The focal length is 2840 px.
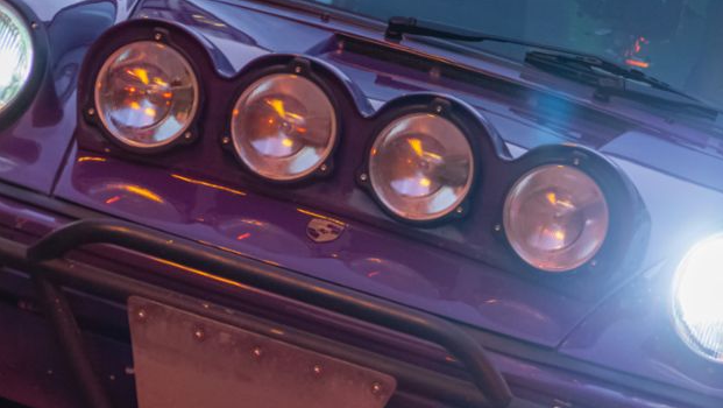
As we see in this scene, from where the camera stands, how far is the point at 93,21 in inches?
192

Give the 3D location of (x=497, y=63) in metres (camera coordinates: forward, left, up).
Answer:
(5.18, -0.25, 0.26)

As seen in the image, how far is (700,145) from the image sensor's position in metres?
4.97

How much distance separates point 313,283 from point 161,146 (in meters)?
0.39

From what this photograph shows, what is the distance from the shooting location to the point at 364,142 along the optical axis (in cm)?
454

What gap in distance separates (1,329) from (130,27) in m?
0.55

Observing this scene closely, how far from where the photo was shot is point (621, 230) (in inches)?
175

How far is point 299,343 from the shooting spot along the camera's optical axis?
4.43 meters

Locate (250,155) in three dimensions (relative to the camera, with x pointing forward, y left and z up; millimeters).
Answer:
(4584, 178, 78)

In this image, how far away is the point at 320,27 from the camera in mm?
5126

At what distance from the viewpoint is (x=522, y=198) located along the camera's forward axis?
4.49 m

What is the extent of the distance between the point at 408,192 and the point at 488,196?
130mm

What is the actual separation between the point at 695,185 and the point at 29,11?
115 centimetres

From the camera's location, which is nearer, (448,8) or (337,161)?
(337,161)

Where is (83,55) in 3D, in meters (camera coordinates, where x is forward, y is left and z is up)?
(4.77, 0.46, 0.25)

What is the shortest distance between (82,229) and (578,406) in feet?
2.72

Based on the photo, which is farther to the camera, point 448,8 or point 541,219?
point 448,8

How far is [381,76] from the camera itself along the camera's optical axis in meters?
4.77

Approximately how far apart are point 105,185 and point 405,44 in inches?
29.2

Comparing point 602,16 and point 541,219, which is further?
point 602,16

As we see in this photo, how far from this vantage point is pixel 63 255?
15.0 feet
